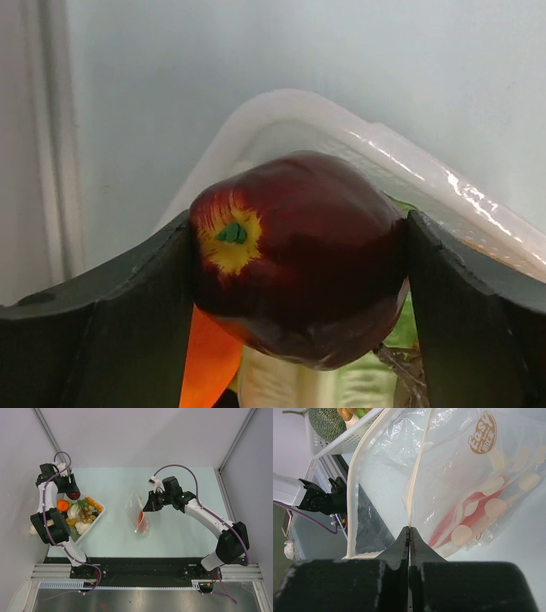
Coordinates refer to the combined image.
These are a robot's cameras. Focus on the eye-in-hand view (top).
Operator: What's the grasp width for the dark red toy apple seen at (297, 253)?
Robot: 6.7 centimeters.
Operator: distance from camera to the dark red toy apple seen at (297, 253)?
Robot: 11.6 centimeters.
